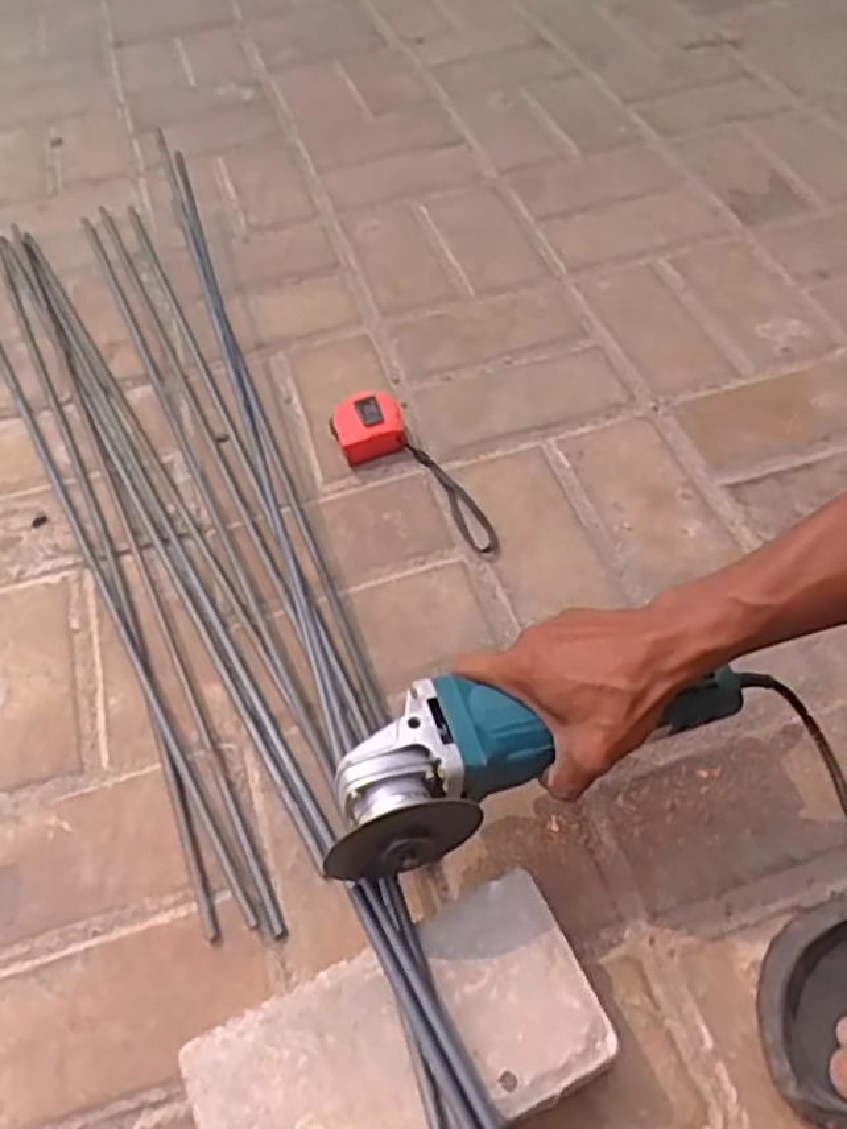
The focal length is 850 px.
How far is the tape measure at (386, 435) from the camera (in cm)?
73.2
